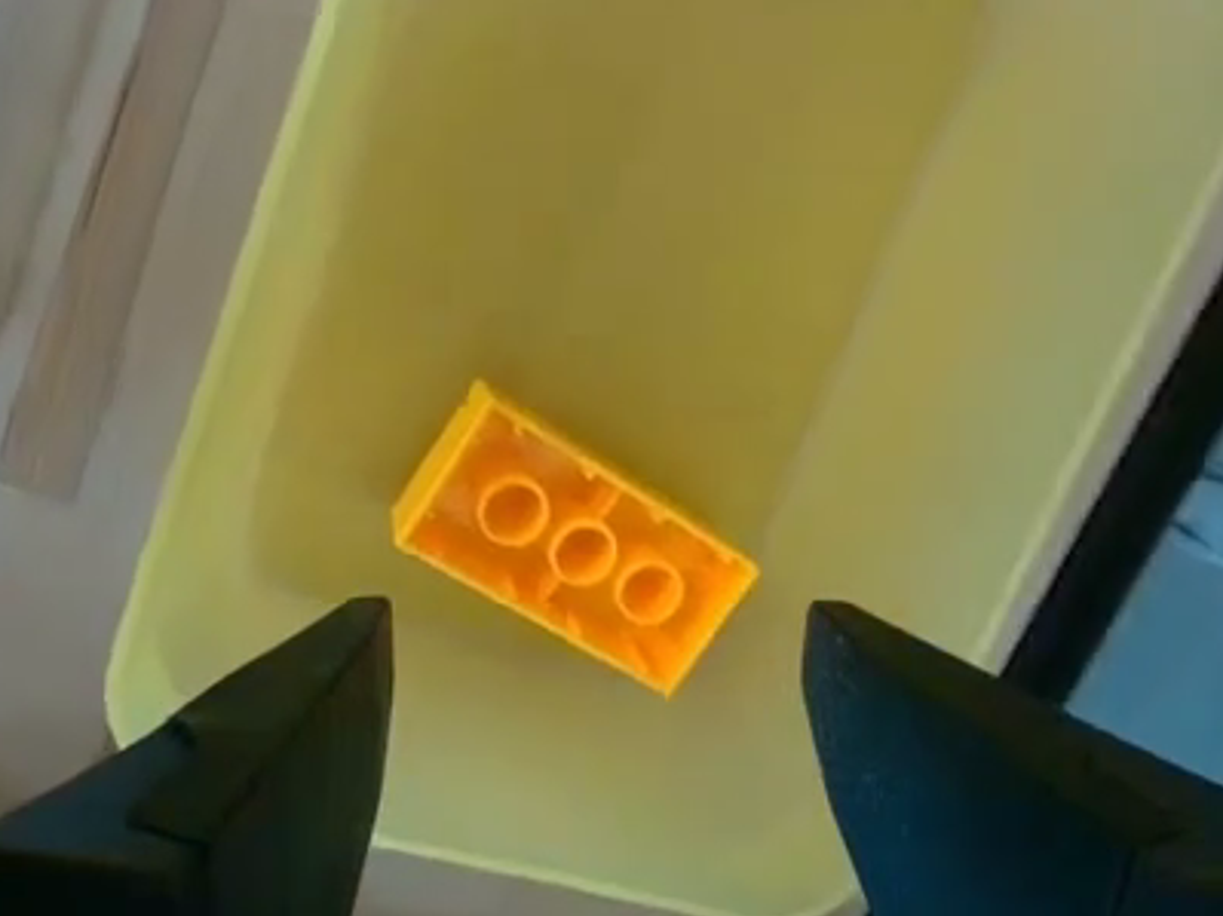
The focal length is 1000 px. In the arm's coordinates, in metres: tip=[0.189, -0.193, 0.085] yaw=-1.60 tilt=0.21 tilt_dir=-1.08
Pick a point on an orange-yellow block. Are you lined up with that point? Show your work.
Orange-yellow block: at (522, 516)
Where the gripper would land: (503, 482)
Offset right in the image ≈ 0.004 m
Offset up in the image ≈ -0.007 m
Image right, in the arm's axes = (cos(yaw), sin(yaw)) = (cos(-1.60), sin(-1.60)) = (-0.029, -1.000)
Image up, in the arm's axes = (-sin(yaw), cos(yaw)) = (1.000, -0.029)
Move = offset right × image right + offset up × image up = 0.004 × (-0.029, -1.000) + (-0.007) × (1.000, -0.029) = (-0.007, -0.004) m
New position = tip + move = (0.189, -0.193) + (-0.007, -0.004) = (0.182, -0.197) m
Length of the move = √((-0.007)² + (-0.004)²) = 0.008 m
Lined up (within 0.02 m)? 0.008 < 0.02, so yes
